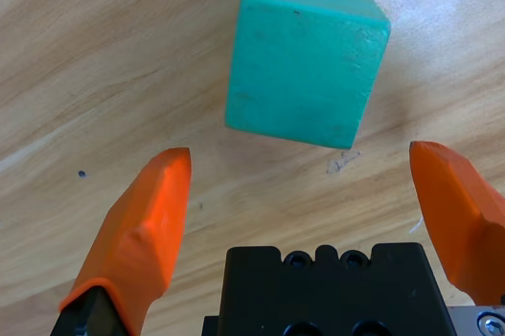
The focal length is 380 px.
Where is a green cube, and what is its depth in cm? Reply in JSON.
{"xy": [307, 63], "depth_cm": 10.3}
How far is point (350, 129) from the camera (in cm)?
11.2
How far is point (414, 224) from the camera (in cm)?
18.3
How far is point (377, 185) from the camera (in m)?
0.172
